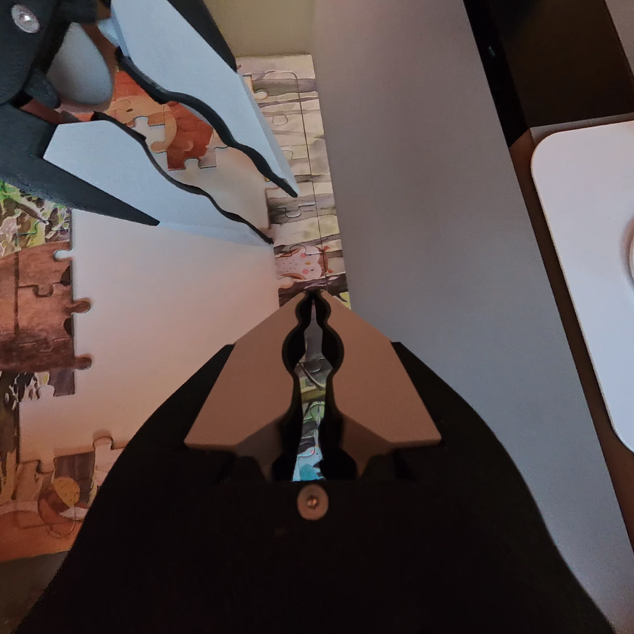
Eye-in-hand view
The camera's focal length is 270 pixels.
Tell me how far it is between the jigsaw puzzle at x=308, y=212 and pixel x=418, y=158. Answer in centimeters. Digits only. 8.7
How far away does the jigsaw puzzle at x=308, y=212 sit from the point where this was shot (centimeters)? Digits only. 17.7
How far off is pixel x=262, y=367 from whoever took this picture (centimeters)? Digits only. 8.6
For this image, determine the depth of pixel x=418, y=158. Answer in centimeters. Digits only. 18.7
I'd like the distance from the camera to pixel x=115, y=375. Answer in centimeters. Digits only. 15.8
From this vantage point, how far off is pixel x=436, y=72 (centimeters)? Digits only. 19.6
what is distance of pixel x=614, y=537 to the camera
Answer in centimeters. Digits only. 15.9
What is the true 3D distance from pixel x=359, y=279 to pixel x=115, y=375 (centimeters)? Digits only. 15.9
